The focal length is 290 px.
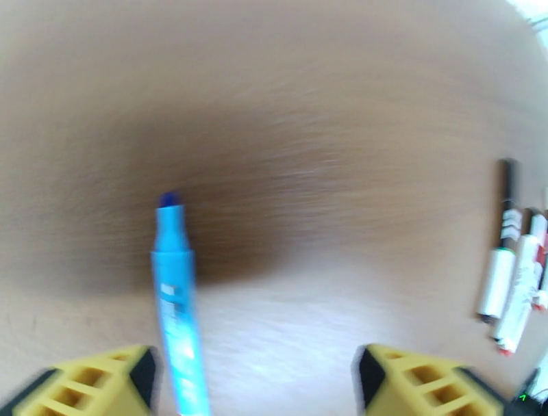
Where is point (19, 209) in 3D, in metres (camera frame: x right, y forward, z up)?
(-0.130, 0.112, 0.004)

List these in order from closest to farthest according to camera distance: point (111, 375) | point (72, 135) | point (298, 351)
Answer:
1. point (111, 375)
2. point (72, 135)
3. point (298, 351)

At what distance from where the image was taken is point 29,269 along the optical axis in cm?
11.5

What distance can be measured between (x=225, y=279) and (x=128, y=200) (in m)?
0.06

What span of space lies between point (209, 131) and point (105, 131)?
2.07 inches

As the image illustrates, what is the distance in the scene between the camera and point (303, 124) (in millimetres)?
139

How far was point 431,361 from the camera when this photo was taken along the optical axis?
0.07 m

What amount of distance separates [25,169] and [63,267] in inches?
2.29

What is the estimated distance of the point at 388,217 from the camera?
0.498 ft

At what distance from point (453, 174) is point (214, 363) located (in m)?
0.19

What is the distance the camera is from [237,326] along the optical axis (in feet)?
0.45

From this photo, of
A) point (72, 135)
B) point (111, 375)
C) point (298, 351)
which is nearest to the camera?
point (111, 375)

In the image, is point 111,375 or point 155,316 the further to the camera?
point 155,316

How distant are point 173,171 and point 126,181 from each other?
0.077 feet

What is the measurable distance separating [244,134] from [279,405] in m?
0.15

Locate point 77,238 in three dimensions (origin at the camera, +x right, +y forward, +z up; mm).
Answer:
(-90, 121, -10)

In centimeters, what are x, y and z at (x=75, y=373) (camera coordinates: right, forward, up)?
(-5.4, 6.0, -4.6)

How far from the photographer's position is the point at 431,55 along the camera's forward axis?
156 mm

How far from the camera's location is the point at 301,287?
14.3cm

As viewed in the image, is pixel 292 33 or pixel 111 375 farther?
pixel 292 33

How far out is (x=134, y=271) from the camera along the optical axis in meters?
0.13

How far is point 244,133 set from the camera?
134 millimetres

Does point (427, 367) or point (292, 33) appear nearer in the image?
point (427, 367)
